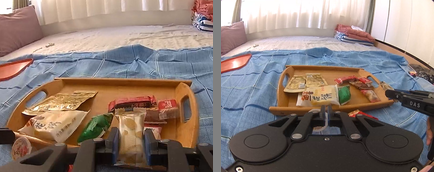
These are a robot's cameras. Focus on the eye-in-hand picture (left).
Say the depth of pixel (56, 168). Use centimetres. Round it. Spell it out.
Seven centimetres.
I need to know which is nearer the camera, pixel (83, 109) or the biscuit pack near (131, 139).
The biscuit pack near (131, 139).
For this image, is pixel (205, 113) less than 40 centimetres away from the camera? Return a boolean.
True
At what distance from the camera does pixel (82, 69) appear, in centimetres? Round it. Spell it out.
Sixty centimetres.
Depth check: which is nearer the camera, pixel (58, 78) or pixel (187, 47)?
Pixel (58, 78).
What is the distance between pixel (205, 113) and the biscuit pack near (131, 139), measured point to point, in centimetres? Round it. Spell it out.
Twenty-four centimetres.
